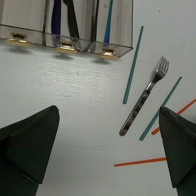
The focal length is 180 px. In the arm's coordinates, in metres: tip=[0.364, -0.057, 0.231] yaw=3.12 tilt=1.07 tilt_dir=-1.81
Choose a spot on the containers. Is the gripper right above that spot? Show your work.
Containers: at (26, 10)
Where the gripper would land: (70, 114)
Offset right in the image ≈ -0.091 m
Offset up in the image ≈ 0.193 m
Image right, in the arm's axes = (cos(yaw), sin(yaw)) = (cos(3.12), sin(3.12)) = (-1.000, 0.022)
Image up, in the arm's axes = (-sin(yaw), cos(yaw)) = (-0.022, -1.000)
Move = offset right · image right + offset up · image up = -0.091 · (-1.000, 0.022) + 0.193 · (-0.022, -1.000) = (0.087, -0.195) m
Goal = tip + move = (0.364, -0.057) + (0.087, -0.195) = (0.451, -0.252) m
Distance to move = √(0.087² + (-0.195)²) = 0.214 m
Lined up (within 0.02 m)? 0.214 ≥ 0.02, so no
